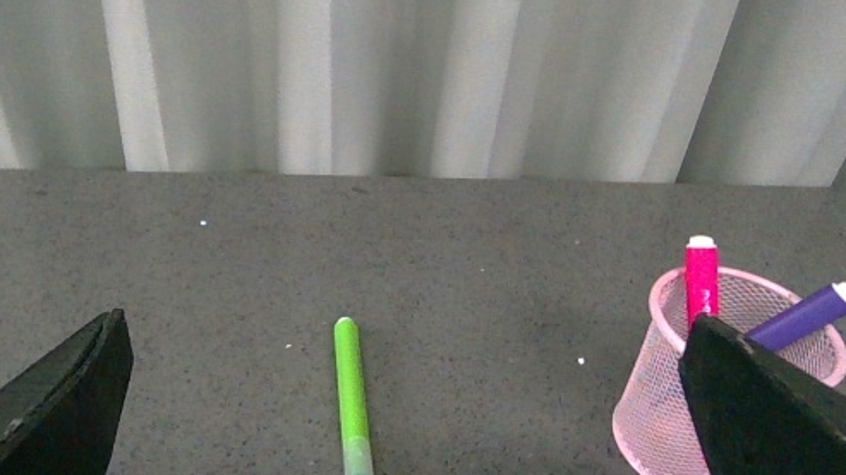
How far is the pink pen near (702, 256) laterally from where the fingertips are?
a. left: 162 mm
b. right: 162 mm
b. right: 162 mm
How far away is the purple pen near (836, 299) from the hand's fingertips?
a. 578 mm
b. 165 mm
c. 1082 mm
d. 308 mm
d. 308 mm
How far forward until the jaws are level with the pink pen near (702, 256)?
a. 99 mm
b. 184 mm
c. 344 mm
b. 184 mm
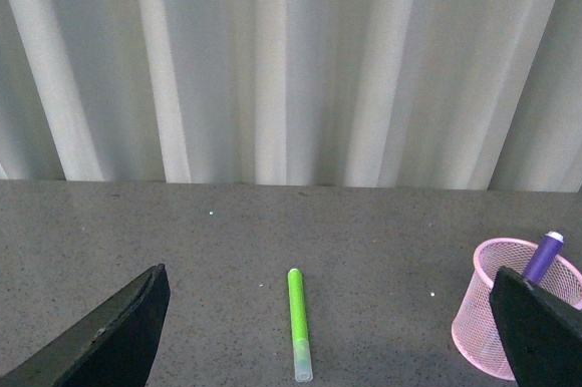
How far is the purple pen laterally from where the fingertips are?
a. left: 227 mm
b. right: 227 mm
b. right: 227 mm
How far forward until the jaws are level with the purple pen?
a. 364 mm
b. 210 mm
b. 210 mm
